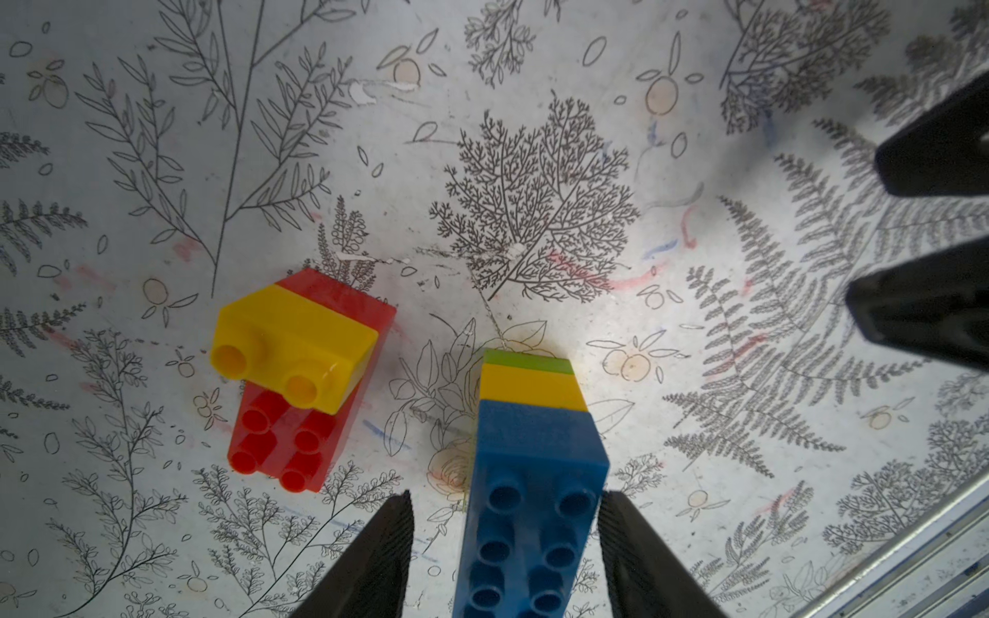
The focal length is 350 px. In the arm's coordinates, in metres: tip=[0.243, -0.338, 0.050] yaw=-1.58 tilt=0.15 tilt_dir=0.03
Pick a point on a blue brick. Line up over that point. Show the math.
Blue brick: pixel (535, 480)
Going straight down, the gripper lands at: (501, 508)
Offset right in the image ≈ 0.008 m
Offset up in the image ≈ 0.018 m
Image right, in the arm's axes = (cos(yaw), sin(yaw)) = (cos(-1.58), sin(-1.58)) = (-0.009, -1.000)
Image up, in the arm's axes = (-sin(yaw), cos(yaw)) = (1.000, -0.009)
Move = offset right × image right + offset up × image up = 0.008 × (-0.009, -1.000) + 0.018 × (1.000, -0.009) = (0.018, -0.008) m
Goal = tip + move = (0.243, -0.338) + (0.018, -0.008) = (0.261, -0.346) m
Distance to move = √(0.018² + (-0.008)²) = 0.01970 m
Lined up before the move (within 0.02 m)? 0.01970 < 0.02, so yes
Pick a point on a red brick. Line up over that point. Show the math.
Red brick: pixel (289, 444)
Going straight down, the gripper lands at: (501, 508)
Offset right in the image ≈ -0.068 m
Offset up in the image ≈ 0.005 m
Image right, in the arm's axes = (cos(yaw), sin(yaw)) = (cos(-1.58), sin(-1.58)) = (-0.009, -1.000)
Image up, in the arm's axes = (-sin(yaw), cos(yaw)) = (1.000, -0.009)
Move = offset right × image right + offset up × image up = -0.068 × (-0.009, -1.000) + 0.005 × (1.000, -0.009) = (0.006, 0.068) m
Goal = tip + move = (0.243, -0.338) + (0.006, 0.068) = (0.249, -0.270) m
Distance to move = √(0.006² + 0.068²) = 0.068 m
Lined up before the move (within 0.02 m)? 0.068 ≥ 0.02, so no
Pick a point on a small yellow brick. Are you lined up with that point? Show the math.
Small yellow brick: pixel (530, 389)
Going straight down, the gripper lands at: (501, 508)
Offset right in the image ≈ 0.009 m
Offset up in the image ≈ 0.025 m
Image right, in the arm's axes = (cos(yaw), sin(yaw)) = (cos(-1.58), sin(-1.58)) = (-0.009, -1.000)
Image up, in the arm's axes = (-sin(yaw), cos(yaw)) = (1.000, -0.009)
Move = offset right × image right + offset up × image up = 0.009 × (-0.009, -1.000) + 0.025 × (1.000, -0.009) = (0.025, -0.009) m
Goal = tip + move = (0.243, -0.338) + (0.025, -0.009) = (0.268, -0.347) m
Distance to move = √(0.025² + (-0.009)²) = 0.027 m
Lined up (within 0.02 m)? 0.027 ≥ 0.02, so no
